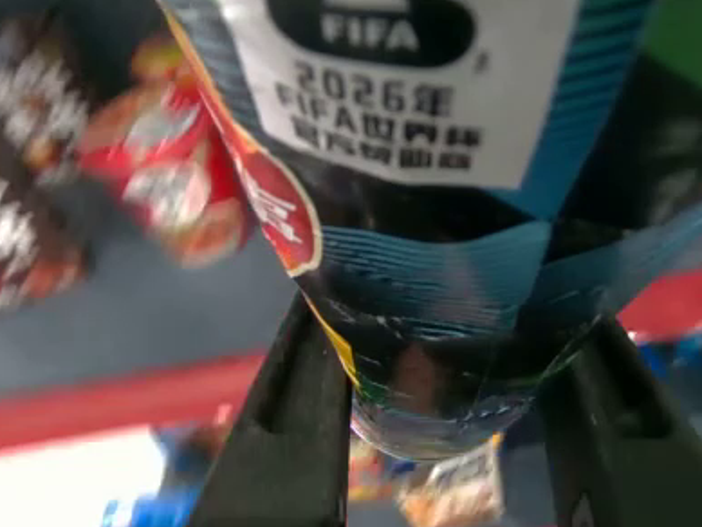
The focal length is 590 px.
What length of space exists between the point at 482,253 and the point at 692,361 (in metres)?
0.776

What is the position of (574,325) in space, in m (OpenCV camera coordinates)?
(0.026, 0.007, 0.066)

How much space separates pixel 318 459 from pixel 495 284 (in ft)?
0.119

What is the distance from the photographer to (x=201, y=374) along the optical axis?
14.39 inches

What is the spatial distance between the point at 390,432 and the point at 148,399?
31.0 cm

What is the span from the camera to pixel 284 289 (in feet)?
1.296

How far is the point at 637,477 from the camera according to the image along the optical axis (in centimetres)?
6.9

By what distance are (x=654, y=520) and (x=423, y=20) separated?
0.061 metres

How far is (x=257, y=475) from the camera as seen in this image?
7.5 cm

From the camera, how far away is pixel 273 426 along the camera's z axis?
0.082 metres

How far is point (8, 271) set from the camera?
1.391 feet

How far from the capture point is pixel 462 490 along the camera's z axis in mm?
595

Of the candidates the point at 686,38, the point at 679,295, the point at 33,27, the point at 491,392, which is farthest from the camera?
the point at 33,27

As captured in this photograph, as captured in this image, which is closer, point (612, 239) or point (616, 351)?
point (612, 239)

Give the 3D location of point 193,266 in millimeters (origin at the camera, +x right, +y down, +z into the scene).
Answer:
(-111, 3, 429)

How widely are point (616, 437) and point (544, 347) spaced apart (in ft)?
0.058

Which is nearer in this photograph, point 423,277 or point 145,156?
point 423,277

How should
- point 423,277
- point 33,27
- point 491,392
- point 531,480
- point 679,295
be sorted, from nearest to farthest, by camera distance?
1. point 423,277
2. point 491,392
3. point 679,295
4. point 33,27
5. point 531,480

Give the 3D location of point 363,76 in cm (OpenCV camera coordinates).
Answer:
(0.1, -1.2, 4.0)

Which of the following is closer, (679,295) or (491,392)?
(491,392)

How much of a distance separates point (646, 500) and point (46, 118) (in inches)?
21.34

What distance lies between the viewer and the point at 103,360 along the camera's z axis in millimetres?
386

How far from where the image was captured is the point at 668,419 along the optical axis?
0.076 metres
